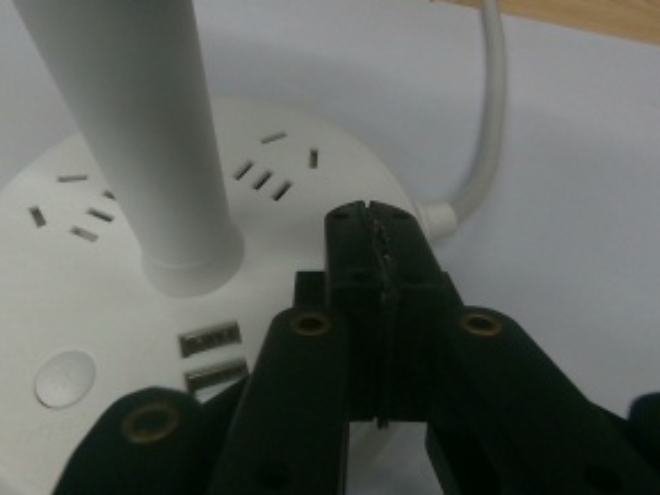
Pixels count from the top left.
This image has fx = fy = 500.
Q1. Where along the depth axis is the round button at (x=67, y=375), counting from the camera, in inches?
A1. 4.1

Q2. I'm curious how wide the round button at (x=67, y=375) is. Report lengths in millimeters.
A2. 12

